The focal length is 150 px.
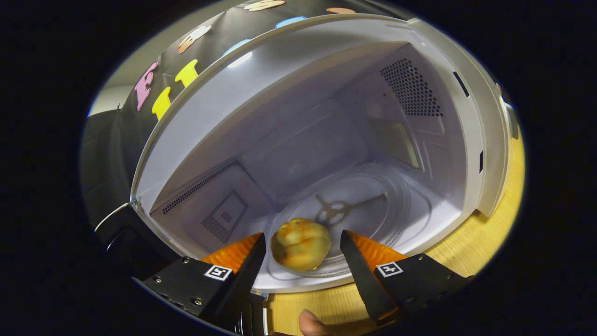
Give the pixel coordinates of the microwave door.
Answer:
(126, 242)

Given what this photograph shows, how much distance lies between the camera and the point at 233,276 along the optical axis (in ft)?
0.209

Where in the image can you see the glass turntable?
[373,219]

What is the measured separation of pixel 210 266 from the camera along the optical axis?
0.212 ft

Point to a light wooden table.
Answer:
[489, 234]

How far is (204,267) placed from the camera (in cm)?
6.2

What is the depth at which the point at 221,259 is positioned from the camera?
0.272ft

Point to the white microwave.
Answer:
(447,117)

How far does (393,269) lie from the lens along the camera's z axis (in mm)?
60
